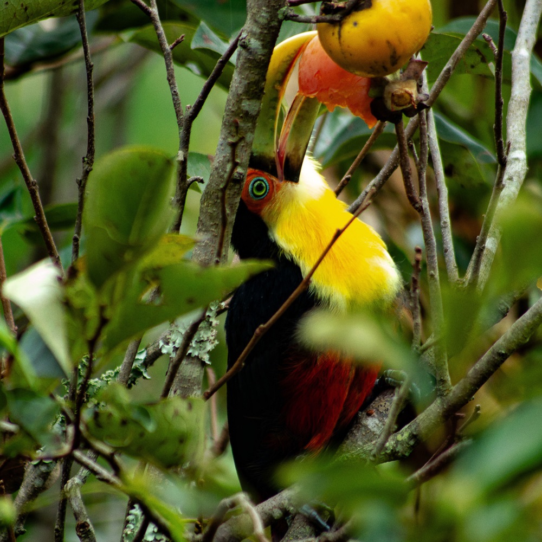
The camera's distance to the toucan comes out to 77.3 cm.
Edge to edge, the toucan spans 11.9 cm.
The z-distance from the camera to the thin twig at <433, 266> is 60.2 cm.
